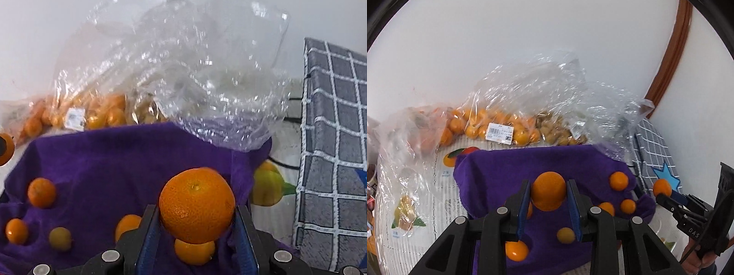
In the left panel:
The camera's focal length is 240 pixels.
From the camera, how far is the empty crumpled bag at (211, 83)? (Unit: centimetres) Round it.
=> Around 30 centimetres
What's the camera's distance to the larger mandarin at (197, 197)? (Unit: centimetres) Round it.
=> Around 11 centimetres
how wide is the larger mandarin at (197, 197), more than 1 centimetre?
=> Yep
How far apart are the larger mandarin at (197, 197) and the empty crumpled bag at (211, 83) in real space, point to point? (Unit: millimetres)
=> Around 222 millimetres
